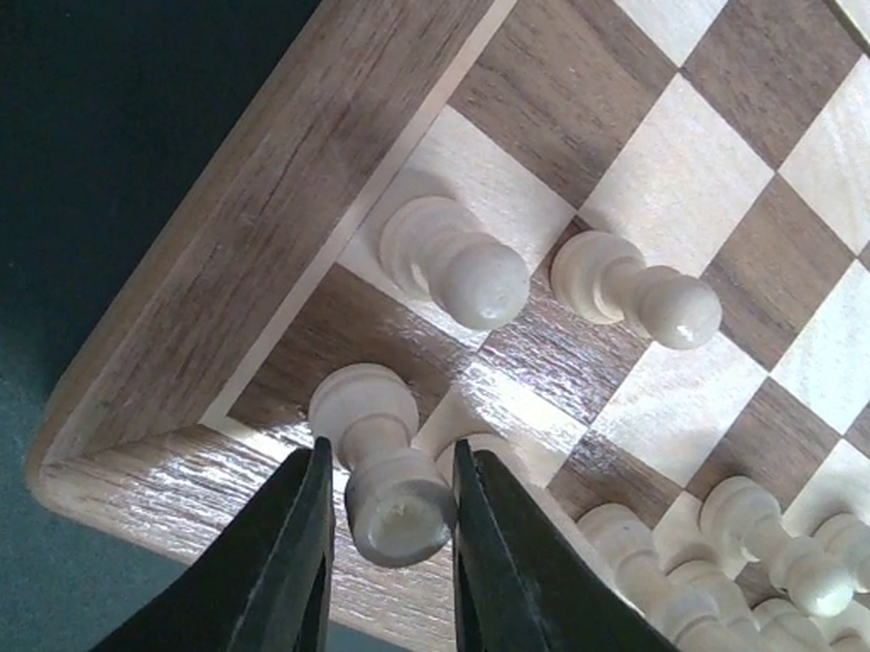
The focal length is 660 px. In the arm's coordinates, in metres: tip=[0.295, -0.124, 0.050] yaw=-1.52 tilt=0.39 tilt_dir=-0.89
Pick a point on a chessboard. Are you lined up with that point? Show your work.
Chessboard: at (661, 46)
Where the gripper would land: (395, 482)
Error right in the picture ≈ 0.051 m
Error up in the picture ≈ 0.063 m
Picture right, in the arm's axes = (cos(yaw), sin(yaw)) = (cos(-1.52), sin(-1.52)) = (0.051, -0.999)
Picture up, in the arm's axes = (-sin(yaw), cos(yaw)) = (0.999, 0.051)
Move = error right × picture right + error up × picture up = 0.051 × (0.051, -0.999) + 0.063 × (0.999, 0.051) = (0.066, -0.048) m
Target = tip + move = (0.295, -0.124) + (0.066, -0.048) = (0.361, -0.172) m
Distance to move = √(0.066² + (-0.048)²) = 0.082 m
Lined up (within 0.02 m)? 0.082 ≥ 0.02, so no
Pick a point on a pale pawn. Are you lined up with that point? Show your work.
Pale pawn: at (600, 276)
Where the gripper would land: (395, 482)
Error right in the picture ≈ 0.037 m
Error up in the picture ≈ 0.027 m
Picture right, in the arm's axes = (cos(yaw), sin(yaw)) = (cos(-1.52), sin(-1.52)) = (0.051, -0.999)
Picture up, in the arm's axes = (-sin(yaw), cos(yaw)) = (0.999, 0.051)
Move = error right × picture right + error up × picture up = 0.037 × (0.051, -0.999) + 0.027 × (0.999, 0.051) = (0.029, -0.036) m
Target = tip + move = (0.295, -0.124) + (0.029, -0.036) = (0.324, -0.160) m
Distance to move = √(0.029² + (-0.036)²) = 0.046 m
Lined up (within 0.02 m)? 0.046 ≥ 0.02, so no
